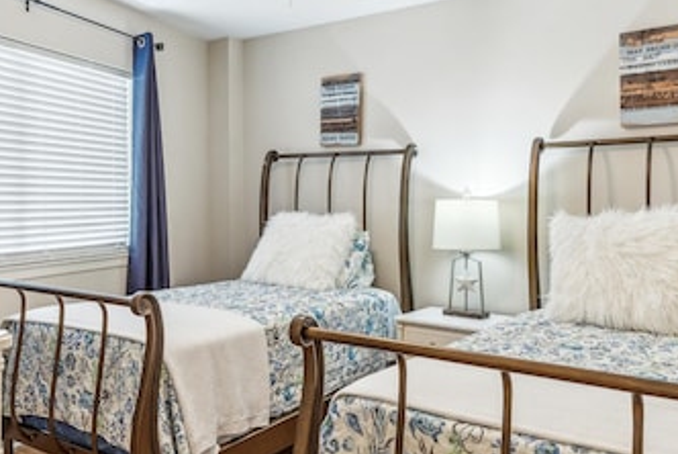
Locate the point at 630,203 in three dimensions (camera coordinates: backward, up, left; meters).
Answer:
(-3.32, 0.09, -1.36)

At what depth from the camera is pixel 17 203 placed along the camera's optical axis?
329cm

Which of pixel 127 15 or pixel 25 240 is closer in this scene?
pixel 25 240

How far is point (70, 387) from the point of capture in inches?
96.8

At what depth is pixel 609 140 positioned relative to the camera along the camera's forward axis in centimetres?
339

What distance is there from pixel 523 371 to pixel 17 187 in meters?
2.82

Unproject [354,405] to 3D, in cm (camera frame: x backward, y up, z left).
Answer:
(-167, -46, -4)

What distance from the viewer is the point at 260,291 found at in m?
3.58

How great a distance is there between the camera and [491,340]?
247 cm

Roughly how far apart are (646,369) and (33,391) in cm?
226

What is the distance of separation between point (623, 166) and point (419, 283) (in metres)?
1.22

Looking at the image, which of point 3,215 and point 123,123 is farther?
point 123,123

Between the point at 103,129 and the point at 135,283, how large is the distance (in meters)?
0.91

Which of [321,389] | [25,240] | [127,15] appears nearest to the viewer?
[321,389]

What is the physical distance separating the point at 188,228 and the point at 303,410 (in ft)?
9.65

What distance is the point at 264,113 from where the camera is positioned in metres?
4.59

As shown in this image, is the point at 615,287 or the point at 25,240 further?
the point at 25,240

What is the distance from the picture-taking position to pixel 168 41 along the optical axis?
4347 mm

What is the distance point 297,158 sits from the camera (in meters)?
4.39

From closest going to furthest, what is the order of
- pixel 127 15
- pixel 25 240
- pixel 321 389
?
pixel 321 389 < pixel 25 240 < pixel 127 15

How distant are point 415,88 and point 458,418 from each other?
2.78 meters

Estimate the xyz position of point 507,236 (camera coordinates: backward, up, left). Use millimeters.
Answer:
(-3665, -63, -886)

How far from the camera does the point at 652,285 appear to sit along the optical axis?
8.77ft
